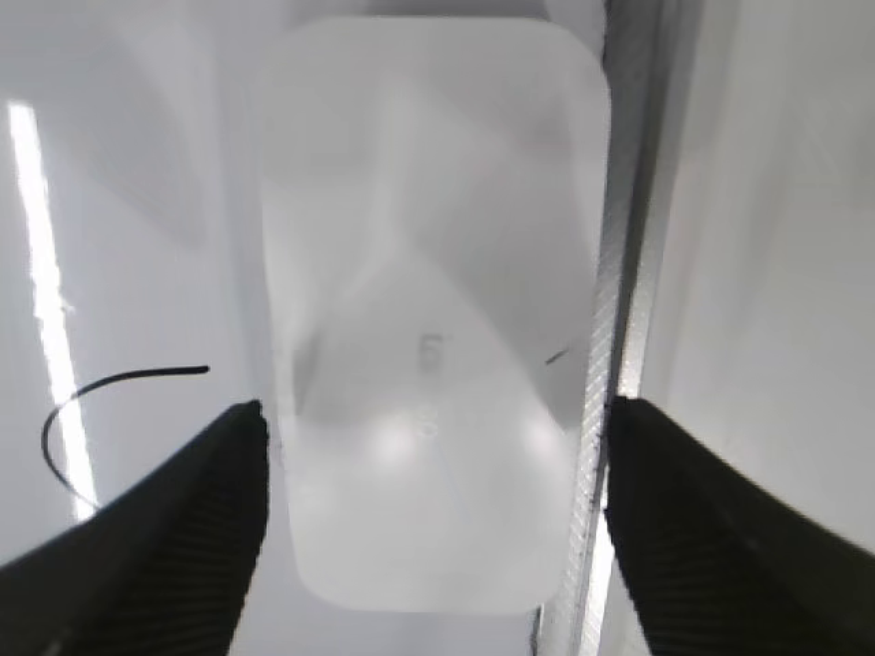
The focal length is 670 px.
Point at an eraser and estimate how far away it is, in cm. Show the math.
Pixel: (431, 316)
Opposite edges: (271, 308), (592, 308)
Size in the image = 592 - 271 = 321 px
Real size: about 6.3 cm
Distance = focal length * real size / size in the image = 670 * 6.3 / 321 = 13.1 cm
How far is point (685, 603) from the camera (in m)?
0.09
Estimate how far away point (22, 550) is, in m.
0.20
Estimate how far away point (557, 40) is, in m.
0.11
